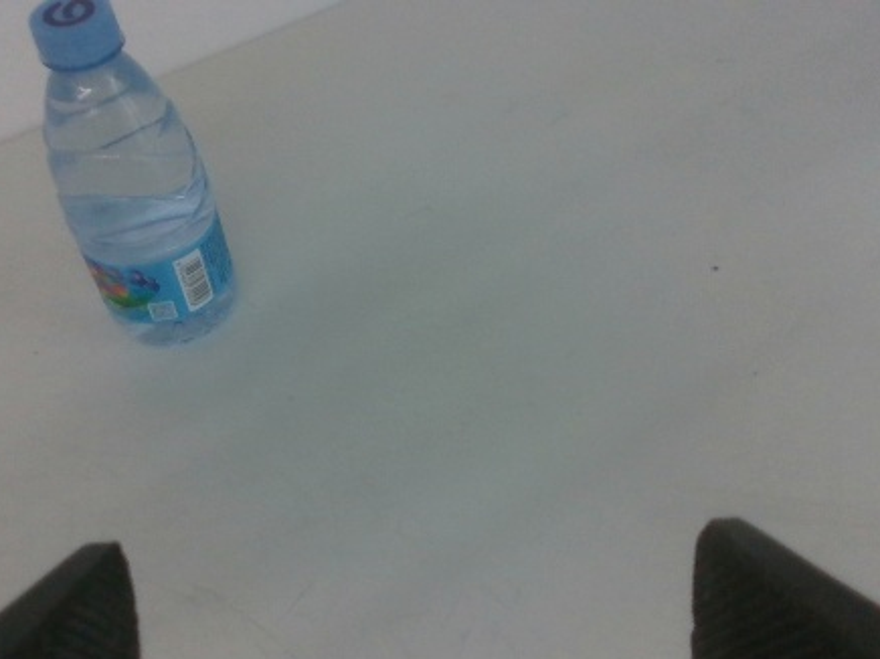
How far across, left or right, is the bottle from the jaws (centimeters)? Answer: 11.2 centimeters to the left
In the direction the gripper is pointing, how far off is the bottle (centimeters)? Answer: 28.9 centimeters
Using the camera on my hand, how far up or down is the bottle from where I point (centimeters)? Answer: 0.5 centimeters up
